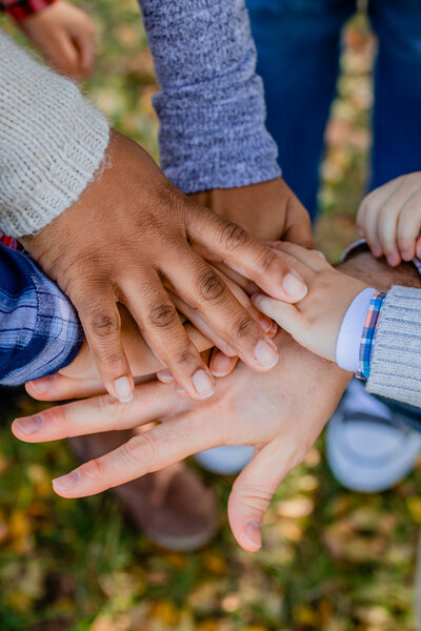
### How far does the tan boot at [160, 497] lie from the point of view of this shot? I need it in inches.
35.6 inches

